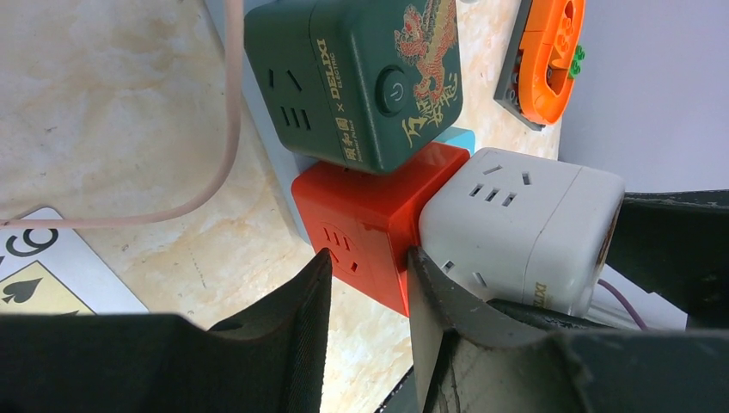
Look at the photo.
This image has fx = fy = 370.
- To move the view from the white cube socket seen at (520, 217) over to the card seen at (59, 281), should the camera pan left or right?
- left
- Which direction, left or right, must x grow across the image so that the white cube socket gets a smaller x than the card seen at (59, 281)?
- left
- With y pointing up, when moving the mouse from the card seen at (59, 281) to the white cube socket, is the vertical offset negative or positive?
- positive
